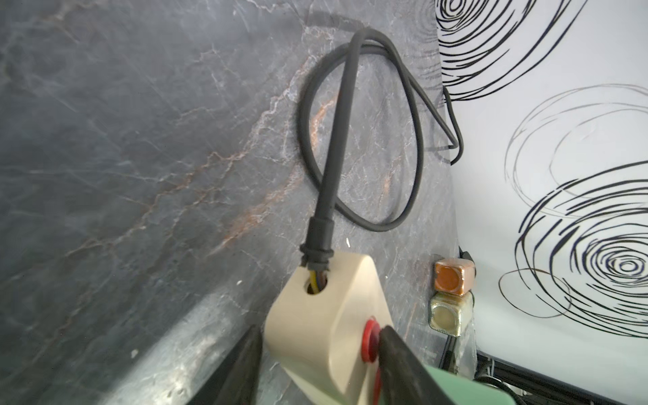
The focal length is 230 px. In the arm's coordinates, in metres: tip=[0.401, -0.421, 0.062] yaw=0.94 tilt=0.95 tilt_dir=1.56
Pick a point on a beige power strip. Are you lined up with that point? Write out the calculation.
Beige power strip: pixel (314, 325)
Spot straight below the gripper: (322, 332)
Offset right in the image ≈ -0.016 m
Offset up in the image ≈ 0.012 m
Image right, in the arm's axes = (cos(yaw), sin(yaw)) = (cos(0.94), sin(0.94)) = (0.590, 0.808)
Image up, in the arm's axes = (-sin(yaw), cos(yaw)) = (-0.808, 0.590)
Move = offset right × image right + offset up × image up = -0.016 × (0.590, 0.808) + 0.012 × (-0.808, 0.590) = (-0.019, -0.006) m
Goal = tip + move = (0.401, -0.421) + (-0.019, -0.006) = (0.382, -0.427) m
Length of the move = √((-0.019)² + (-0.006)²) = 0.01992 m
Lined up (within 0.02 m)? 0.01992 < 0.02, so yes
